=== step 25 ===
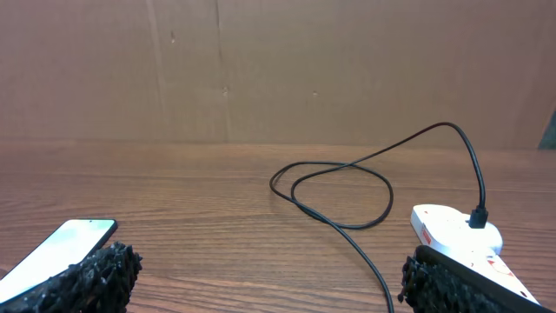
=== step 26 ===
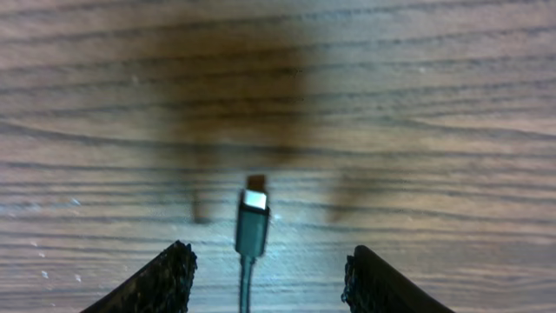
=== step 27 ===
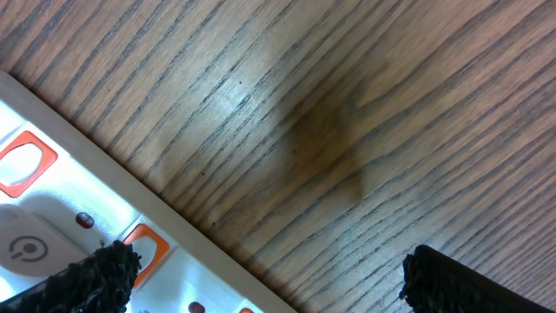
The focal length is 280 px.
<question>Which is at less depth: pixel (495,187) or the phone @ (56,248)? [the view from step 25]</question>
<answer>The closer one is the phone @ (56,248).</answer>
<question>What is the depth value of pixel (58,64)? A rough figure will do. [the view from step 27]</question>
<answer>Estimated at 12 cm.</answer>
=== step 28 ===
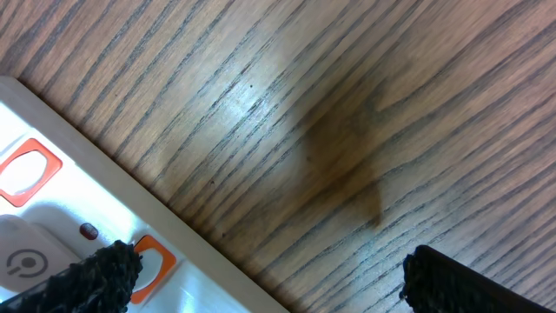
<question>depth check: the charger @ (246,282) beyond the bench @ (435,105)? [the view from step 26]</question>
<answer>yes</answer>
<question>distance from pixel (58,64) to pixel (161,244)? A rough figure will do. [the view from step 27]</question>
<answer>roughly 9 cm</answer>
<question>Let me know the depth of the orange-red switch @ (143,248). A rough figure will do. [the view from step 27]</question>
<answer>11 cm or so.</answer>
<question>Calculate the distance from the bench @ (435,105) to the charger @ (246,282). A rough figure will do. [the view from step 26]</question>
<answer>10 cm</answer>
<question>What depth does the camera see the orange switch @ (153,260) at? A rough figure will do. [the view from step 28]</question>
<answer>It's roughly 10 cm from the lens.</answer>
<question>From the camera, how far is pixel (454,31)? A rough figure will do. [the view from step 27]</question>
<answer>11 cm, roughly.</answer>
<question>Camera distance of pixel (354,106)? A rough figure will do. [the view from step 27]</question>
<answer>Looks like 12 cm.</answer>
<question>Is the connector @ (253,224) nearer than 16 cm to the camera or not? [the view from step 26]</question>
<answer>yes</answer>
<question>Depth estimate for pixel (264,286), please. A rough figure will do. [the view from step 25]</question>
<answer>30 cm or so.</answer>
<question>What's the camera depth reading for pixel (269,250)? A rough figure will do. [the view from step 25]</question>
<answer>Looks like 34 cm.</answer>
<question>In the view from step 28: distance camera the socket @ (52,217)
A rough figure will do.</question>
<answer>Roughly 10 cm from the viewpoint.</answer>
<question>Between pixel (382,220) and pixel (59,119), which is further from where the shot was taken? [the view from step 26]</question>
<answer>I think pixel (382,220).</answer>
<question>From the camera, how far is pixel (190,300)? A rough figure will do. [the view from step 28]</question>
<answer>It's 11 cm away.</answer>
